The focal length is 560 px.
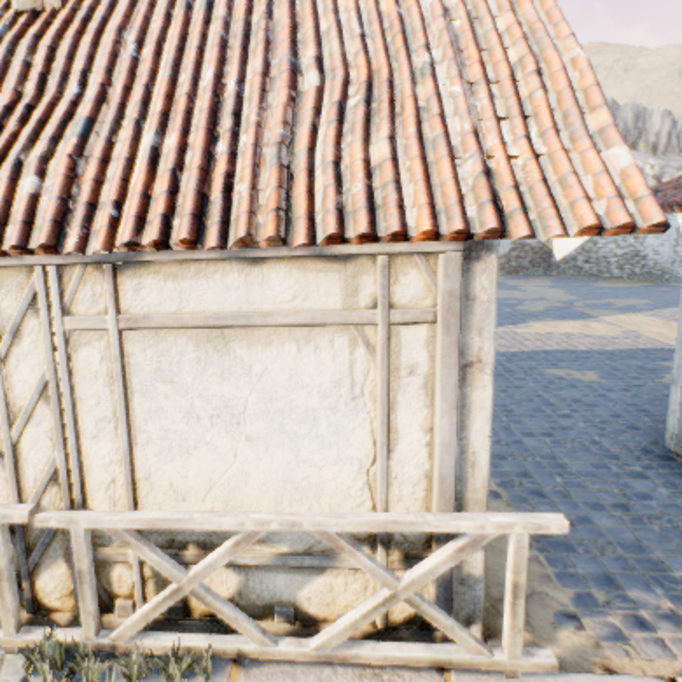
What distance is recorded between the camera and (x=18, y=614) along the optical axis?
3.82m

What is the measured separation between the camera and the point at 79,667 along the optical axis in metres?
3.71

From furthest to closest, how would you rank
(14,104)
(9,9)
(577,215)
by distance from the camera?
(9,9) → (14,104) → (577,215)

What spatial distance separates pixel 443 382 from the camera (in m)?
3.80

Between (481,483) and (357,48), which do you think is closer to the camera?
(481,483)

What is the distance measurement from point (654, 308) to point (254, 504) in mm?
17475

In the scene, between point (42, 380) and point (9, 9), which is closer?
point (42, 380)

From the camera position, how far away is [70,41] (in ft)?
15.3

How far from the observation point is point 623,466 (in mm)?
7354

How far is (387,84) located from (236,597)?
3.99 metres

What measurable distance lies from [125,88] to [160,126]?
682 millimetres

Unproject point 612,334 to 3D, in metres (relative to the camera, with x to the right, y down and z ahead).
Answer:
(6.45, -0.17, 14.69)

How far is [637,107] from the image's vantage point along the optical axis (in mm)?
45740

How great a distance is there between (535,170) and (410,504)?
7.76ft

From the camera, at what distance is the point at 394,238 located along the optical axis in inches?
138

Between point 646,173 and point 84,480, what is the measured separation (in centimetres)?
4541

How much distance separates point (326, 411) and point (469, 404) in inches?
37.6

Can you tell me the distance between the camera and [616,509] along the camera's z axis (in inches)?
248

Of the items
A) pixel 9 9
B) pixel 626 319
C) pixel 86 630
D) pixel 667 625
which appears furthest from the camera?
pixel 626 319

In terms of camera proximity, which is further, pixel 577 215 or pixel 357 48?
pixel 357 48

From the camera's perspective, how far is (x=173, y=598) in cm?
375

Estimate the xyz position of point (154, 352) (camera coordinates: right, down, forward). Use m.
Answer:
(-1.30, 0.08, 3.72)

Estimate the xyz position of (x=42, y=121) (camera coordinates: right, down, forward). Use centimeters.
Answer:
(-235, -173, 408)
